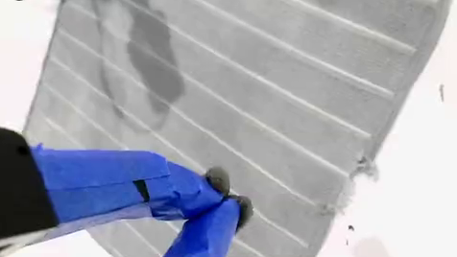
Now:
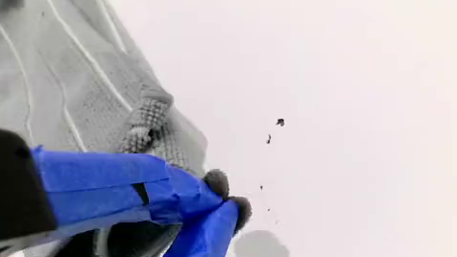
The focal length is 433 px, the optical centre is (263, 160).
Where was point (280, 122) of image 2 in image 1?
[350, 228]
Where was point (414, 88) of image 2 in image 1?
[441, 198]
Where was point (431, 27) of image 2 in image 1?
[440, 150]
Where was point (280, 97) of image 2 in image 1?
[343, 208]
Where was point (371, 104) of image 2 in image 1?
[414, 210]
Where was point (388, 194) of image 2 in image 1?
out of view
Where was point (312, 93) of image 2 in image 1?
[367, 204]
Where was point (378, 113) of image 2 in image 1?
[422, 217]
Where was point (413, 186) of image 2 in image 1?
out of view
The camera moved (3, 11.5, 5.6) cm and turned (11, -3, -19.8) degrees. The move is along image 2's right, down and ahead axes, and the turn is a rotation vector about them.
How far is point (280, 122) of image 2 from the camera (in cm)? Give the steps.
In image 1: (350, 228)
Lens distortion: small
With the camera's turn undone = (350, 228) rotated by (-11, 3, 19.8) degrees = (334, 349)
Parallax in y = 349 - 122 = 227 px
Pixels from centre = 349 - 160 = 189 px
Depth = (focal length · move down - pixels from centre · move ahead) / parallax = (433 · 11.5 - 189 · 5.6) / 227 = (4979.5 - 1058.4) / 227 = 3921.1 / 227 = 17.3 cm
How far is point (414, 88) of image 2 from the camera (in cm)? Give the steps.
In image 1: (441, 198)
Lens distortion: small
With the camera's turn undone = (441, 198) rotated by (-11, 3, 19.8) degrees = (437, 352)
Parallax in y = 352 - 88 = 264 px
Pixels from centre = 352 - 160 = 192 px
Depth = (focal length · move down - pixels from centre · move ahead) / parallax = (433 · 11.5 - 192 · 5.6) / 264 = (4979.5 - 1075.2) / 264 = 3904.3 / 264 = 14.8 cm
